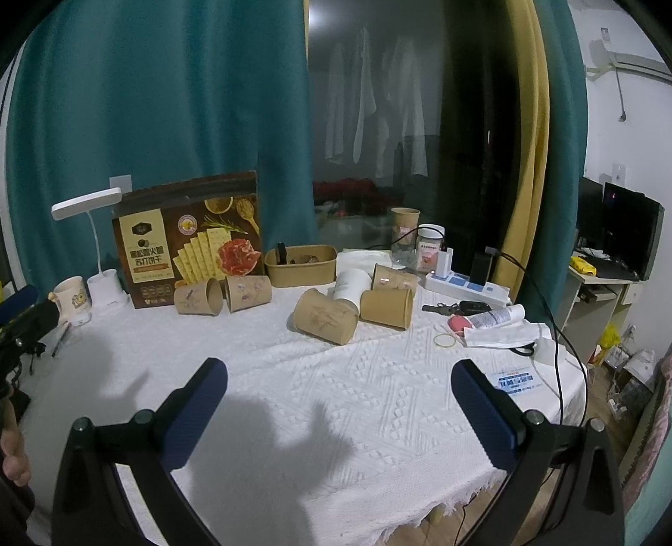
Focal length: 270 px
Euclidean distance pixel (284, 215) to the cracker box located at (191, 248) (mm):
221
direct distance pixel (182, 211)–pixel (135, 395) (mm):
351
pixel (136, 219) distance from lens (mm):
432
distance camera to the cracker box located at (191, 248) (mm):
492
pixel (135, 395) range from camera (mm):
274
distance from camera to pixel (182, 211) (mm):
456
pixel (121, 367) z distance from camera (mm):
315
